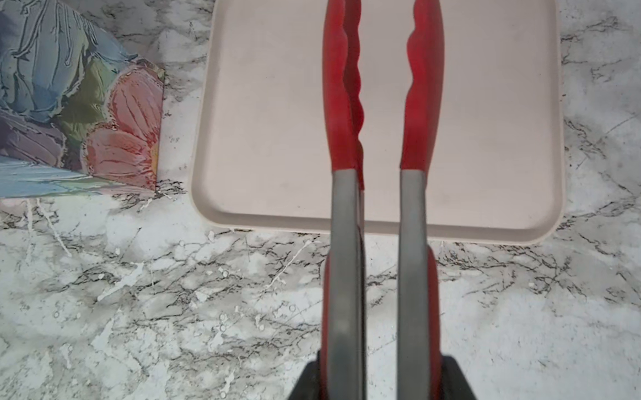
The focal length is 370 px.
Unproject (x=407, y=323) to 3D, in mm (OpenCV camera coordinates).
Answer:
(22, 28, 90)

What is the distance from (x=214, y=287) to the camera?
0.336 metres

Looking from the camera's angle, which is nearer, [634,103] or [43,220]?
[634,103]

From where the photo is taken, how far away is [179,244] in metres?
0.349

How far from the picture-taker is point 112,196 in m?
0.373

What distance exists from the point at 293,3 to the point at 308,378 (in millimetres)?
337

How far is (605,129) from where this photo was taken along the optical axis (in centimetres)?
27.0

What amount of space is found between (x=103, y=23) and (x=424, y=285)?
17.06 inches

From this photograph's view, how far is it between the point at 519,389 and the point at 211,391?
9.50 inches

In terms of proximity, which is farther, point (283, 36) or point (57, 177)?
point (283, 36)

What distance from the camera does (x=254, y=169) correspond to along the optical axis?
1.109 ft

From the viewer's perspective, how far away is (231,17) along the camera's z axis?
0.363 metres

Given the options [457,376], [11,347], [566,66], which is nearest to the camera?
[457,376]

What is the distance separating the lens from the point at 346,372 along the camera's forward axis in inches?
3.40

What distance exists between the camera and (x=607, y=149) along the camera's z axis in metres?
0.268

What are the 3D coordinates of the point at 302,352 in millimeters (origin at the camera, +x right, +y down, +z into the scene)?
(-11, 114, 311)

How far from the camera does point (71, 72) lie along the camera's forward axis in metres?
0.289

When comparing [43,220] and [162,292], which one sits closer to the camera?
[162,292]

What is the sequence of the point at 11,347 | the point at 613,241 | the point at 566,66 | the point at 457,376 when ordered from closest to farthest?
the point at 457,376 → the point at 613,241 → the point at 566,66 → the point at 11,347

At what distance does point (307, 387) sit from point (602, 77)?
0.334m

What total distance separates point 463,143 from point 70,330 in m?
0.369

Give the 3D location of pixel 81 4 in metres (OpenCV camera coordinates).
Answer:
(-0.240, -0.188, 0.410)

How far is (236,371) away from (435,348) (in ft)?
0.883
